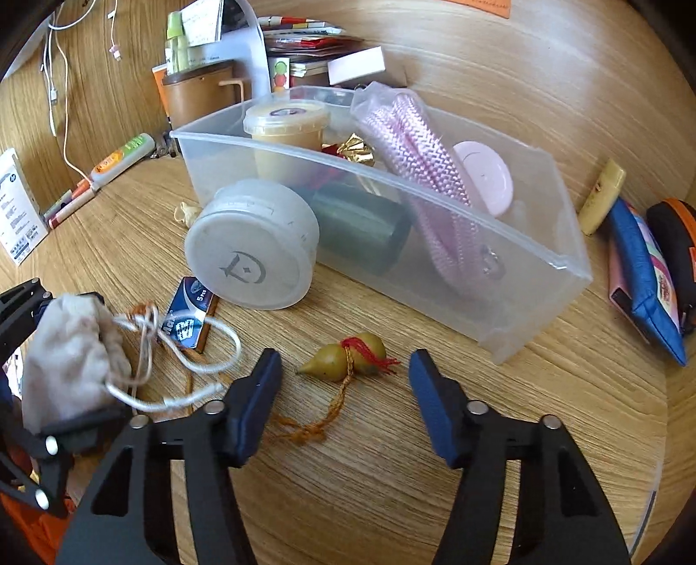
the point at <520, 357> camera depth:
13.1 centimetres
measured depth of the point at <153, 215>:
19.7 centimetres
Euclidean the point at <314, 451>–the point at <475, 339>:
10.1 centimetres
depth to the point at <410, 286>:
13.4 centimetres
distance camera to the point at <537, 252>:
7.7 centimetres
